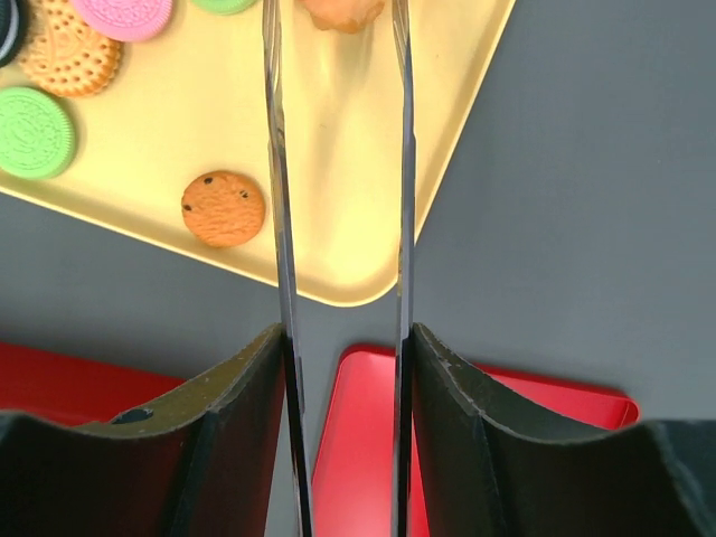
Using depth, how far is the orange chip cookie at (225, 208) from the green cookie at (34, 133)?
3.9 inches
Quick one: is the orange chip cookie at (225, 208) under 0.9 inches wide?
no
